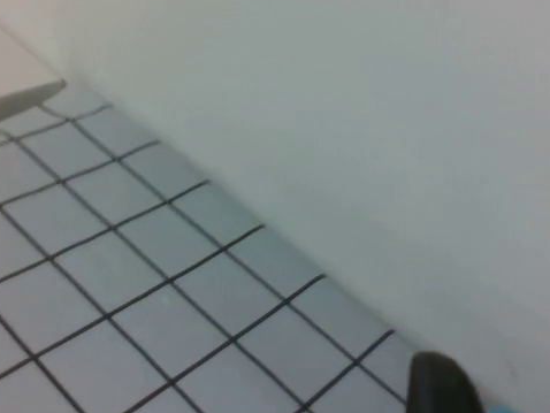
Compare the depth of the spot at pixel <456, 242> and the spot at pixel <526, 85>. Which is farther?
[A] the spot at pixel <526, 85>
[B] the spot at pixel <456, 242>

[B]

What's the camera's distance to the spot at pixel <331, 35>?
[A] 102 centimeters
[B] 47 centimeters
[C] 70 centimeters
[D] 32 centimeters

[D]

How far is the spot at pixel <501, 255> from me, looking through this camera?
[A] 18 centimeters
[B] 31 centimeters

[B]

